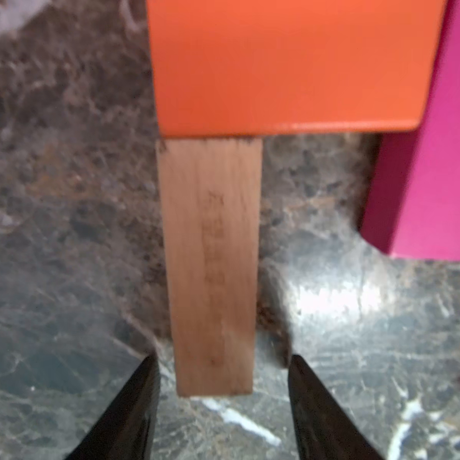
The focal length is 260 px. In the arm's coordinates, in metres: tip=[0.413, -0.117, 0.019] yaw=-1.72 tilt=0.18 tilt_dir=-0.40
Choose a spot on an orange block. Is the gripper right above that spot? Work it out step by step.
Orange block: at (289, 63)
Spot straight below the gripper: (221, 369)
Gap right in the image: about 0.014 m
Gap up in the image: about 0.090 m
Image right, in the arm's axes = (cos(yaw), sin(yaw)) = (cos(-1.72), sin(-1.72)) = (-0.149, -0.989)
Image up, in the arm's axes = (-sin(yaw), cos(yaw)) = (0.989, -0.149)
Move = gap right * image right + gap up * image up = 0.014 * (-0.149, -0.989) + 0.090 * (0.989, -0.149) = (0.087, -0.027) m
New position = tip + move = (0.413, -0.117) + (0.087, -0.027) = (0.500, -0.144) m
Length of the move = sqrt(0.087^2 + (-0.027)^2) = 0.091 m
Lined up (within 0.02 m)? 0.091 >= 0.02, so no
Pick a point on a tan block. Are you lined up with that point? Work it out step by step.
Tan block: at (212, 263)
Spot straight below the gripper: (221, 369)
Gap right in the image: about -0.003 m
Gap up in the image: about 0.046 m
Image right, in the arm's axes = (cos(yaw), sin(yaw)) = (cos(-1.72), sin(-1.72)) = (-0.149, -0.989)
Image up, in the arm's axes = (-sin(yaw), cos(yaw)) = (0.989, -0.149)
Move = gap right * image right + gap up * image up = -0.003 * (-0.149, -0.989) + 0.046 * (0.989, -0.149) = (0.046, -0.004) m
New position = tip + move = (0.413, -0.117) + (0.046, -0.004) = (0.459, -0.121) m
Length of the move = sqrt(0.046^2 + (-0.004)^2) = 0.046 m
Lined up (within 0.02 m)? 0.046 >= 0.02, so no
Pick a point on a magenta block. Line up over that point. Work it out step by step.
Magenta block: at (456, 139)
Spot straight below the gripper: (221, 369)
Gap right in the image: about 0.054 m
Gap up in the image: about 0.076 m
Image right, in the arm's axes = (cos(yaw), sin(yaw)) = (cos(-1.72), sin(-1.72)) = (-0.149, -0.989)
Image up, in the arm's axes = (-sin(yaw), cos(yaw)) = (0.989, -0.149)
Move = gap right * image right + gap up * image up = 0.054 * (-0.149, -0.989) + 0.076 * (0.989, -0.149) = (0.067, -0.065) m
New position = tip + move = (0.413, -0.117) + (0.067, -0.065) = (0.480, -0.182) m
Length of the move = sqrt(0.067^2 + (-0.065)^2) = 0.093 m
Lined up already (within 0.02 m)? 0.093 >= 0.02, so no
